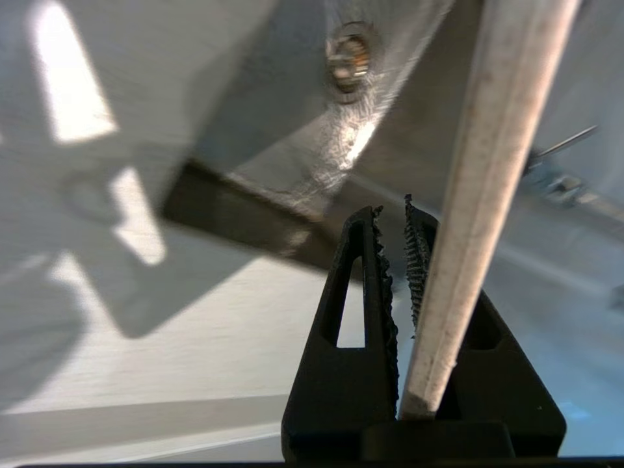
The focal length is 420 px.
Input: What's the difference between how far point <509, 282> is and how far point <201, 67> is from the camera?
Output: It's 33.9 cm farther away.
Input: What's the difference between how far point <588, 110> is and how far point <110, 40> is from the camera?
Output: It's 35.4 cm farther away.
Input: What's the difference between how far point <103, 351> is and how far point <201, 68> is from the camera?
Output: It's 5.3 cm farther away.
